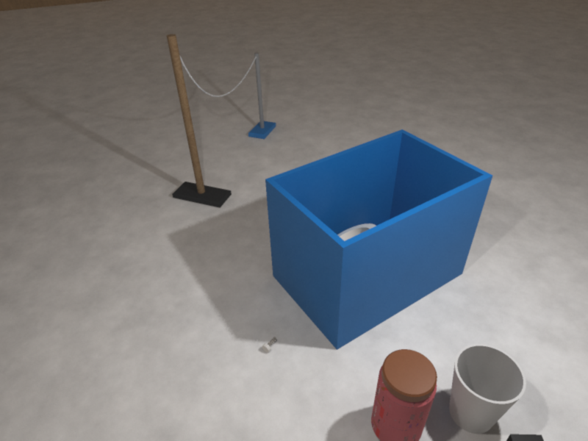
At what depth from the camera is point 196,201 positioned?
39.62 inches

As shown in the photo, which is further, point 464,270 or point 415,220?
point 464,270

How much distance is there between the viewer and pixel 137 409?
614 millimetres

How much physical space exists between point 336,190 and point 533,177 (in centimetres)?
59.4

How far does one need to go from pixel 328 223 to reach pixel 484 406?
1.327 feet

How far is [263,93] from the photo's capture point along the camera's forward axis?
153.5 centimetres

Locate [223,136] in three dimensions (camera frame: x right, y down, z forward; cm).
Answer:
(-21.4, -25.3, 128.0)

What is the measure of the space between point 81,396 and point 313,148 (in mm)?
826

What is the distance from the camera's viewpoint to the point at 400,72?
167.1 centimetres

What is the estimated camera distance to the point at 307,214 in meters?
0.604

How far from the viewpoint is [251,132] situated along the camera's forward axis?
1261mm

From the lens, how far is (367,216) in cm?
87.0

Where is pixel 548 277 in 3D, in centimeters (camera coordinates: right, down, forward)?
(47.6, 10.7, 79.5)

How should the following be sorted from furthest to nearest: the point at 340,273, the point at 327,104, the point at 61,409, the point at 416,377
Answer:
the point at 327,104
the point at 61,409
the point at 340,273
the point at 416,377

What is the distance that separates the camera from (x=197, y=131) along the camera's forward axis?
1312 millimetres

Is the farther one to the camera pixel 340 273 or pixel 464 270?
pixel 464 270

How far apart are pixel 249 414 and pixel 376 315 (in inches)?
9.88
